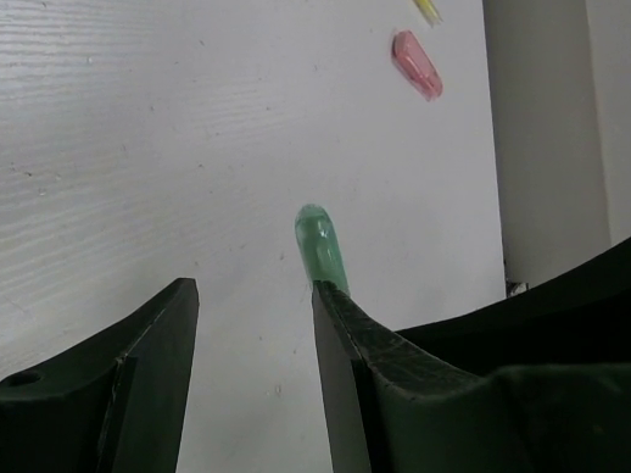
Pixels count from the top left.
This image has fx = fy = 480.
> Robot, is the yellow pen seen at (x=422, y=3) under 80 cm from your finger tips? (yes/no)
Yes
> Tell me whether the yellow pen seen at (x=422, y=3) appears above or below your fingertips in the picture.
Above
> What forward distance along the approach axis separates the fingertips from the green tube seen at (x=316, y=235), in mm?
Approx. 17 mm
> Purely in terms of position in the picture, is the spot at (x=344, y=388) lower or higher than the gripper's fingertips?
Lower
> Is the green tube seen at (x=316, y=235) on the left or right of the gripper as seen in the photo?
Right
